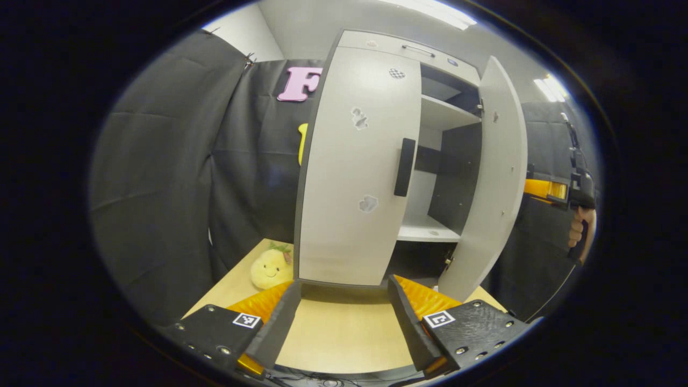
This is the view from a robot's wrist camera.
- I'd like the distance from the camera to the surface at column 391, row 141. Answer in a sentence.
- The z-distance from the camera to the surface at column 391, row 141 is 15.1 in.
- For this image, determine the depth of the surface at column 459, row 204. Answer in a sentence.
- The scene depth at the surface at column 459, row 204 is 20.3 in.
- Camera distance of the surface at column 273, row 223? Answer in a sentence.
- Measured from the camera, the surface at column 273, row 223 is 35.7 in away.
- does the surface at column 317, row 309 exceed 30 in in distance from the camera
Yes or no?
- No.
- For my depth test, please say which of the surface at column 333, row 297 and the surface at column 316, row 210 is the farther object. Answer in a sentence.
- Of the surface at column 333, row 297 and the surface at column 316, row 210, the more remote from the camera is the surface at column 333, row 297.
- The surface at column 280, row 296 — depth? Answer in a sentence.
- From where the picture was taken, the surface at column 280, row 296 is about 4.2 in away.
